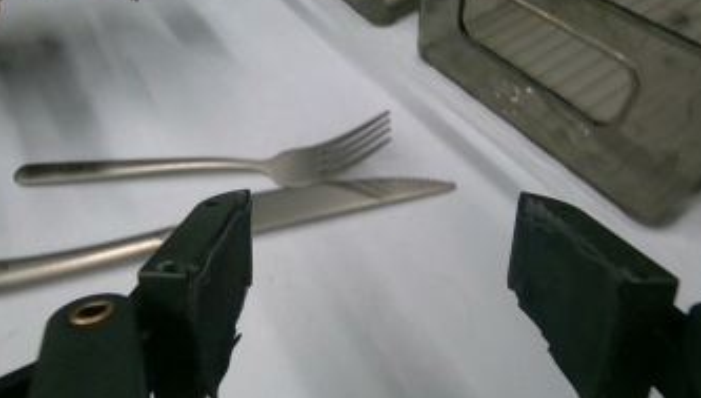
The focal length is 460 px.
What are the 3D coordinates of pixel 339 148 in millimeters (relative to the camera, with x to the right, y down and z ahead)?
(-5, -25, 222)

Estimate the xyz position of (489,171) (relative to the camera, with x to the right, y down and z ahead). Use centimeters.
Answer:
(6.2, -1.2, 20.8)

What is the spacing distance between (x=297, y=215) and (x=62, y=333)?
13.9 cm

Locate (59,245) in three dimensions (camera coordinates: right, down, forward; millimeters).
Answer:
(-131, 21, 201)

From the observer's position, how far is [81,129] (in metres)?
0.24

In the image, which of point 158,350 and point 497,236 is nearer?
point 158,350

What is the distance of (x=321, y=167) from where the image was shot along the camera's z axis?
0.21 metres

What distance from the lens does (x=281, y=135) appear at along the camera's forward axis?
231 millimetres

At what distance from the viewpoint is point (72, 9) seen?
1.040ft

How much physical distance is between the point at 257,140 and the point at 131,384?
0.611 ft

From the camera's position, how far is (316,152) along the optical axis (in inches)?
8.63

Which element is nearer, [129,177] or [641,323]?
[641,323]

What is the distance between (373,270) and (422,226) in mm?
29

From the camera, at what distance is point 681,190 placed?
0.545 ft

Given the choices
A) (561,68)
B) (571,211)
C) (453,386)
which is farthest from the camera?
(561,68)

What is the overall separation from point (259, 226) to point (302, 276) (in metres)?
0.03

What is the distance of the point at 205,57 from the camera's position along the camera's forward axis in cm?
27.3

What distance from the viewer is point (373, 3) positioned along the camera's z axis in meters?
0.27

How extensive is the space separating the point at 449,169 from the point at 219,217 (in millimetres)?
145

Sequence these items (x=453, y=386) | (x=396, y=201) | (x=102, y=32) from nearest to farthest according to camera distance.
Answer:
(x=453, y=386) < (x=396, y=201) < (x=102, y=32)

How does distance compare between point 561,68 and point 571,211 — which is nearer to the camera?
point 571,211

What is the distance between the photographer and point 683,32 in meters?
0.25

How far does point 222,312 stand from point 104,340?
0.02 meters
